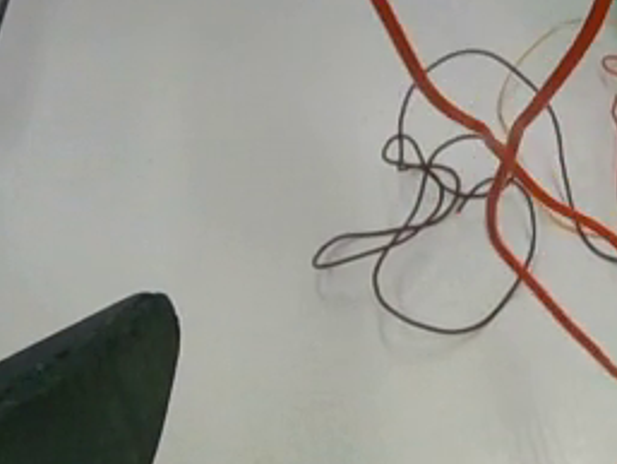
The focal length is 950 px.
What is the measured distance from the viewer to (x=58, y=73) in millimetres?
598

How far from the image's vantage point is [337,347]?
0.405m

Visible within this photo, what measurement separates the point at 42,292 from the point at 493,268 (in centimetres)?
21.1

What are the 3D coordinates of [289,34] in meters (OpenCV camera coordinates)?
(-0.010, -0.118, 0.573)

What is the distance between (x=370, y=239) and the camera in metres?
0.443

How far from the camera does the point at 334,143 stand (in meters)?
0.495

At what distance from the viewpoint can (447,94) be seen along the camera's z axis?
502mm

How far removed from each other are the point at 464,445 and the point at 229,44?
31.2cm

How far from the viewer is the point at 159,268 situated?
0.463 meters

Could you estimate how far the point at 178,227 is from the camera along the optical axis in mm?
479

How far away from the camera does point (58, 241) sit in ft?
1.612

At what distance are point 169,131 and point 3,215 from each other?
93mm

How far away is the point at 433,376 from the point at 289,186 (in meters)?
0.140

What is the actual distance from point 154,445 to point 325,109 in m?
0.386

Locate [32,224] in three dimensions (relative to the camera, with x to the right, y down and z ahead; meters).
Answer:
(-0.135, -0.004, 0.505)

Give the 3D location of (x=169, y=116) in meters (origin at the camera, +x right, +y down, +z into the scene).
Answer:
(-0.075, -0.064, 0.543)

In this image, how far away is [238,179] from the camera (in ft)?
1.620

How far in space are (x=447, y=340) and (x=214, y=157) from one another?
177 millimetres
